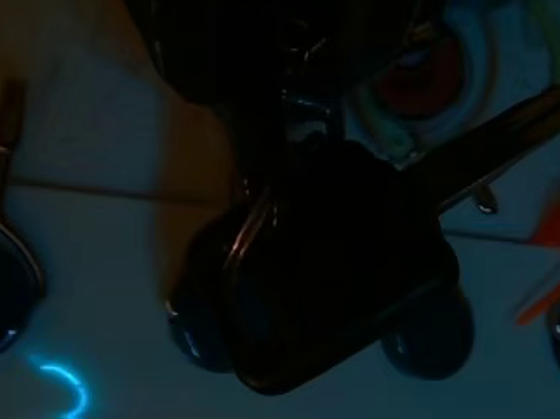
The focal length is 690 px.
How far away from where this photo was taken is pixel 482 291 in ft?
0.53

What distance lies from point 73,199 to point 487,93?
0.308 ft

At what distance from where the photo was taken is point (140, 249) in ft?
0.42

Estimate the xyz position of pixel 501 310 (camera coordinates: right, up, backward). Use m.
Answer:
(0.050, -0.023, -0.164)

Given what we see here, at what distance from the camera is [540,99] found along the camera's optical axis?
0.11 m

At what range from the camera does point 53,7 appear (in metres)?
0.12

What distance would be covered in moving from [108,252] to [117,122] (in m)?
0.02

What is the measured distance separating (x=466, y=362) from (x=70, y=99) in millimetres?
102

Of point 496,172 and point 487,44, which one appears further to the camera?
point 487,44

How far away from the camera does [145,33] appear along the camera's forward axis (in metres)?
0.08

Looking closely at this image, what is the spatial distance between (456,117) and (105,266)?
82mm

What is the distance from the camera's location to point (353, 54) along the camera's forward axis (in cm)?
8.5

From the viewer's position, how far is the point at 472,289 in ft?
0.52

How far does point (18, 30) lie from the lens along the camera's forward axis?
0.12 m

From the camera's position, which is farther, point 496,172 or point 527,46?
point 527,46

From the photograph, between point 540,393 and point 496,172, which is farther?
point 540,393

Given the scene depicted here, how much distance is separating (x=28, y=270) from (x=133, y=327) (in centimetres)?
2.2

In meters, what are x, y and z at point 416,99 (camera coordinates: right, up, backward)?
(0.029, 0.023, -0.150)

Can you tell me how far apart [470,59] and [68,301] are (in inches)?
3.92

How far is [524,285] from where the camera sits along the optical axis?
166 mm

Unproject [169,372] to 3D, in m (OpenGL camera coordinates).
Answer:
(-0.021, -0.031, -0.131)
